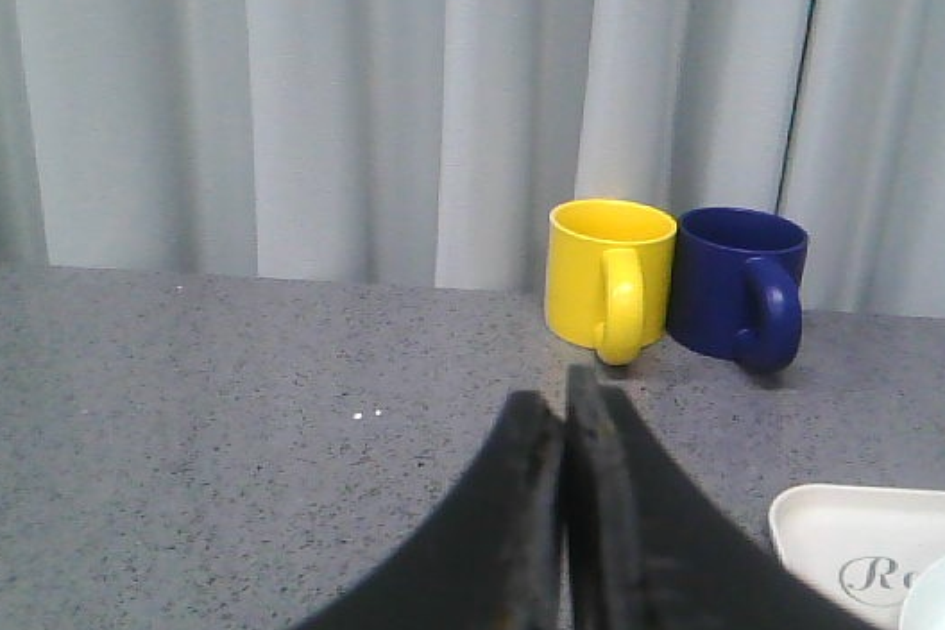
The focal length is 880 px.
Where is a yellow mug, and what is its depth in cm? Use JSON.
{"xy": [609, 246], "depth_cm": 57.0}
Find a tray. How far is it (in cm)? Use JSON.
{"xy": [856, 541], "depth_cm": 42.8}
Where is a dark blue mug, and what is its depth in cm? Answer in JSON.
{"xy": [736, 269], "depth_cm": 57.2}
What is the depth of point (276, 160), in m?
0.644
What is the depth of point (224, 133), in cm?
66.5
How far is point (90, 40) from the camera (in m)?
0.622
